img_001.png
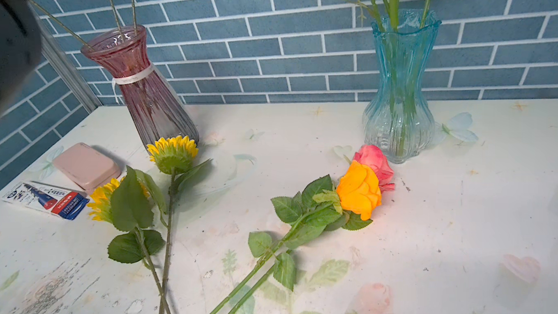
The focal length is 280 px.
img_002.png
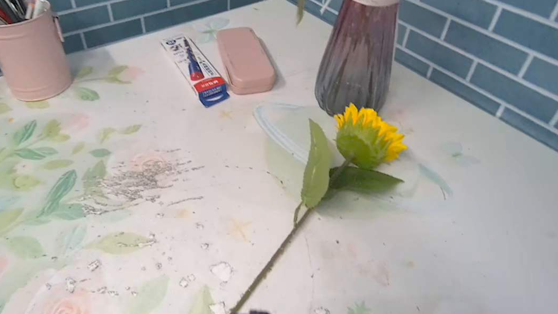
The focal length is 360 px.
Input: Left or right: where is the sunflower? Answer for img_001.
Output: left
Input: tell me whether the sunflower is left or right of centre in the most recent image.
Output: right
